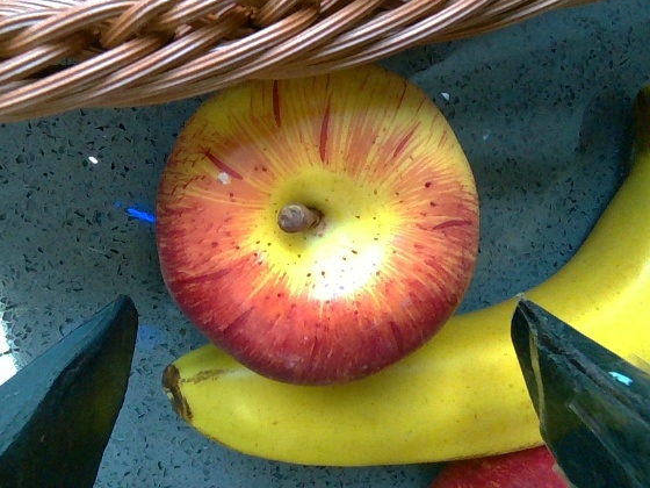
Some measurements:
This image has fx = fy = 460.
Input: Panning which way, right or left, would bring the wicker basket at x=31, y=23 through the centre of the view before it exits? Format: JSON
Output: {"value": "left"}
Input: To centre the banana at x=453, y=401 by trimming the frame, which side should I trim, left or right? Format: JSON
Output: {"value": "left"}
